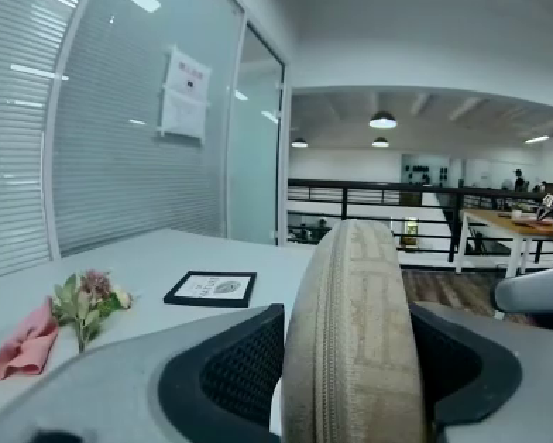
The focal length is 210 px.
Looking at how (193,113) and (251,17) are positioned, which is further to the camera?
(251,17)

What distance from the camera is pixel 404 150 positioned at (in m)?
3.472

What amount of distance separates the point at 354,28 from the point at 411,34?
0.682 metres

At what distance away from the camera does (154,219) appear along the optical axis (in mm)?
1102

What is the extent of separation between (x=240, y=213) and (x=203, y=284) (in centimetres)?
131.2

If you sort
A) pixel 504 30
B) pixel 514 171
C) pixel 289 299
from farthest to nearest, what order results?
pixel 514 171
pixel 504 30
pixel 289 299

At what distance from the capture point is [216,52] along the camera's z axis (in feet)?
3.980

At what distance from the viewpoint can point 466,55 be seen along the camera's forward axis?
51.55 inches

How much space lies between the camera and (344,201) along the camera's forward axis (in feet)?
7.688

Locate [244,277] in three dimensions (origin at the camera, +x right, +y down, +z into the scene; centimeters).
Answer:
(-9.0, 15.3, 60.1)

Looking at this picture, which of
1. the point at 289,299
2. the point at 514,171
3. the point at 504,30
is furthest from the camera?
the point at 514,171

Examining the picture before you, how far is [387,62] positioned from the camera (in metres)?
1.750

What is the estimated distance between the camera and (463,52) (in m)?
1.317

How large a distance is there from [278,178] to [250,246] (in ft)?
5.268

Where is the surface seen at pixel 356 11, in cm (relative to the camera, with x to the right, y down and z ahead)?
(80.2, -255.0, 175.0)

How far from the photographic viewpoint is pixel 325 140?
4200 mm

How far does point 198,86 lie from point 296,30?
1883mm

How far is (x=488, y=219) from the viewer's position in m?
1.249

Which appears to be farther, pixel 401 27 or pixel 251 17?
pixel 401 27

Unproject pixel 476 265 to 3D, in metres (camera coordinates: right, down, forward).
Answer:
(2.258, 0.601, 1.783)

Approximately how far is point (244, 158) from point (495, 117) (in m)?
4.670

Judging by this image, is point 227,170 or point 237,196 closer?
point 227,170

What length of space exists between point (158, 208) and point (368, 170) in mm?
3778
